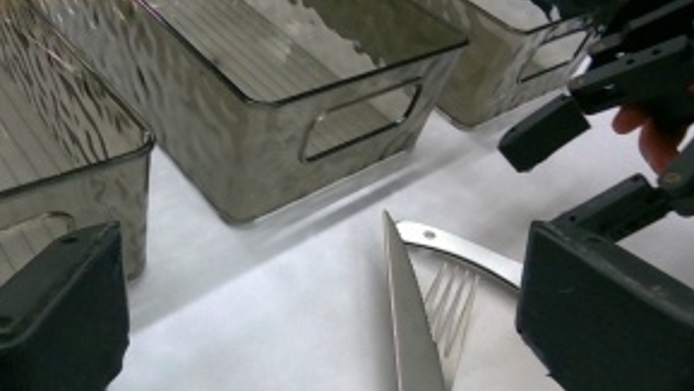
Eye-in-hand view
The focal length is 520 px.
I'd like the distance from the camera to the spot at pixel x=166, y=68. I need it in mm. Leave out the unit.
246
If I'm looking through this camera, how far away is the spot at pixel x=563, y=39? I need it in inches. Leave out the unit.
15.0
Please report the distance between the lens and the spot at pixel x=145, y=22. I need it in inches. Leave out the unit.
9.7
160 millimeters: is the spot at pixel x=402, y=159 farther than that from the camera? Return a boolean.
True
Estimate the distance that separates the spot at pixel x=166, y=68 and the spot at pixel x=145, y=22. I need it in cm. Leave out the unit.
2.5
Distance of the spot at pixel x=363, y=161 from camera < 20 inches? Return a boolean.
True
